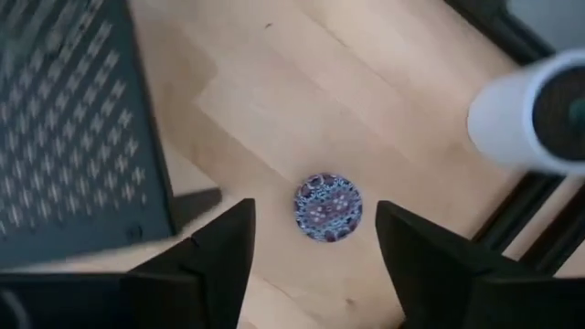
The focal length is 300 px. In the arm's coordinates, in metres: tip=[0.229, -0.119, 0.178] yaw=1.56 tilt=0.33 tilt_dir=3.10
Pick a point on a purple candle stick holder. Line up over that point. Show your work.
Purple candle stick holder: pixel (326, 206)
Where the gripper would land: (300, 176)
Offset right in the picture: about 0.022 m
Offset up in the picture: about -0.024 m
Picture right, in the arm's axes = (cos(yaw), sin(yaw)) = (cos(1.56), sin(1.56)) = (0.011, 1.000)
Picture up, in the arm's axes = (-sin(yaw), cos(yaw)) = (-1.000, 0.011)
Move = offset right * picture right + offset up * picture up = 0.022 * (0.011, 1.000) + (-0.024) * (-1.000, 0.011) = (0.024, 0.022) m
Goal = tip + move = (0.229, -0.119) + (0.024, 0.022) = (0.253, -0.097) m
Distance to move = sqrt(0.024^2 + 0.022^2) = 0.033 m
Already lined up (within 0.02 m)? 0.033 >= 0.02, so no
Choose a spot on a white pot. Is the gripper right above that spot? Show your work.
White pot: pixel (529, 109)
Where the gripper would land: (300, 176)
Offset right in the picture: about 0.180 m
Offset up in the picture: about 0.058 m
Picture right, in the arm's axes = (cos(yaw), sin(yaw)) = (cos(1.56), sin(1.56)) = (0.011, 1.000)
Picture up, in the arm's axes = (-sin(yaw), cos(yaw)) = (-1.000, 0.011)
Move = offset right * picture right + offset up * picture up = 0.180 * (0.011, 1.000) + 0.058 * (-1.000, 0.011) = (-0.056, 0.181) m
Goal = tip + move = (0.229, -0.119) + (-0.056, 0.181) = (0.173, 0.062) m
Distance to move = sqrt((-0.056)^2 + 0.181^2) = 0.189 m
Lined up (within 0.02 m)? 0.189 >= 0.02, so no
